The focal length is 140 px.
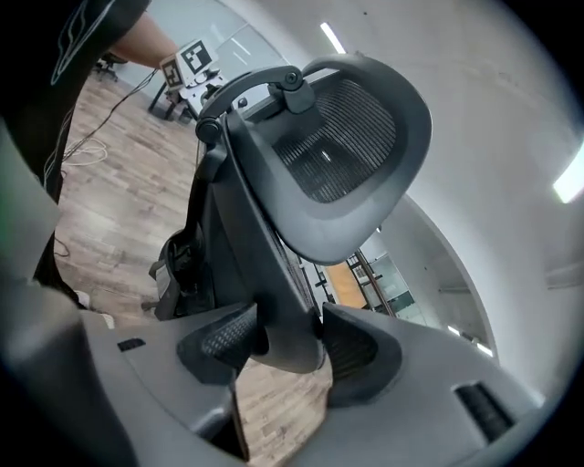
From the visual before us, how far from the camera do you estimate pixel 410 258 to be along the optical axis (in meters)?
4.067

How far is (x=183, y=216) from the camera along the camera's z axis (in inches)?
49.37

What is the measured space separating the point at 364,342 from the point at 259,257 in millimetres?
80

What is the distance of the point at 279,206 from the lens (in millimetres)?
102

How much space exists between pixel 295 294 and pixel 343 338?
40 millimetres

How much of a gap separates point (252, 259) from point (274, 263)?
18 millimetres

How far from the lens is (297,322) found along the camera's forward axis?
0.083m

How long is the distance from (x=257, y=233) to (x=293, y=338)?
8.0 centimetres

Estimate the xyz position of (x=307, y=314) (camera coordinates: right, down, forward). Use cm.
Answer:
(1.0, 5.2, 8.1)

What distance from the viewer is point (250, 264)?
9.8cm

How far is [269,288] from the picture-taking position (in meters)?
0.094

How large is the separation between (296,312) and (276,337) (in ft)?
0.100

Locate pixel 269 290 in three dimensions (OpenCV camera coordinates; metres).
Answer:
(-0.016, 0.041, 0.094)

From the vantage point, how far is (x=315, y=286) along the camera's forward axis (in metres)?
2.333

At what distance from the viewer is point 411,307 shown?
164.66 inches

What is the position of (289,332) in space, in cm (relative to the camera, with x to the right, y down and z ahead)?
(-0.2, 7.0, 8.5)

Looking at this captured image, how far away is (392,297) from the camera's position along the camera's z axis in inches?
186.46
